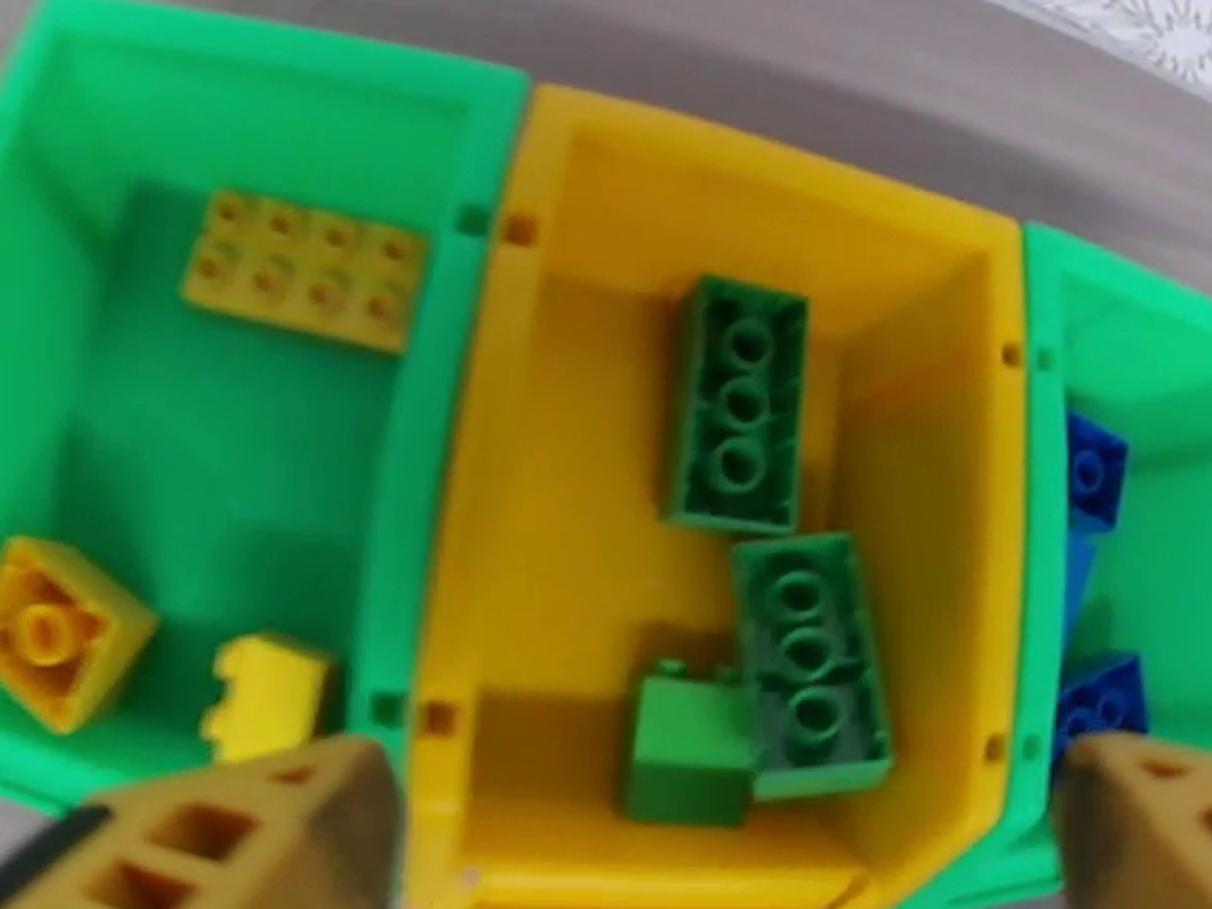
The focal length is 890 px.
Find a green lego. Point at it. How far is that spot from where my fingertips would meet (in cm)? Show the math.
Where the fingertips would meet: pixel (731, 799), depth ≈ 9.0 cm
Green lego: pixel (731, 480), depth ≈ 22.7 cm
Ahead = object depth − fingertip depth = 22.7 − 9.0 = 13.7 cm
Right of the fingertips ≈ 0.3 cm
Down from the fingertips ≈ -1.9 cm
Total distance = √(ahead² + right² + down²) = √(13.7² + 0.3² + (-1.9)²) = 13.8 cm
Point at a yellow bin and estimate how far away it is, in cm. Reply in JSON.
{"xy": [567, 586], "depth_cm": 22.0}
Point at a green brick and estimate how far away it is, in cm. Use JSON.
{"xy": [689, 760], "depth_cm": 19.9}
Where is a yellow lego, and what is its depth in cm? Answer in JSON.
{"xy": [274, 261], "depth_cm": 20.4}
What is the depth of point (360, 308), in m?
0.211
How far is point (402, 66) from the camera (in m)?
0.161
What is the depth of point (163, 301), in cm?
20.1
